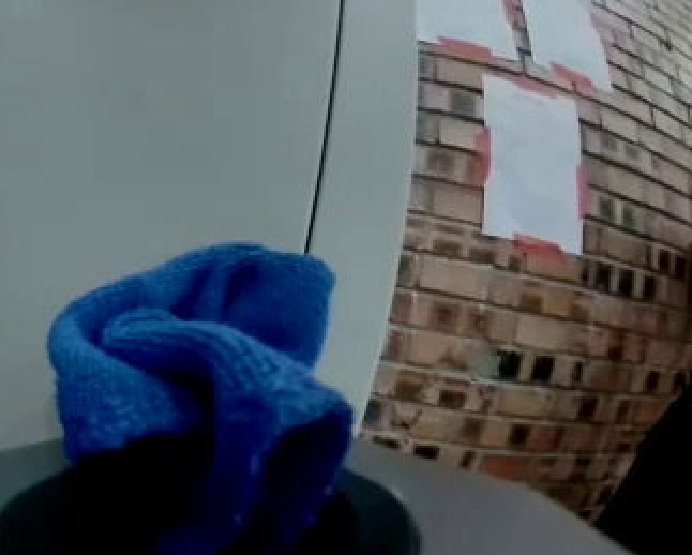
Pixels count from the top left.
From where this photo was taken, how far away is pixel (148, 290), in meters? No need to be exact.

0.08 m

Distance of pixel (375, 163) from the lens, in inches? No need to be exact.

4 in

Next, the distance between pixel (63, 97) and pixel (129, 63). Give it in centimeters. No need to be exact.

4 cm

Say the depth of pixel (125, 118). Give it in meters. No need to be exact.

0.10 m

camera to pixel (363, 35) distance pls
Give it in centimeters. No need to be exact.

11 cm

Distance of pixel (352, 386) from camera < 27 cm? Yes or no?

Yes

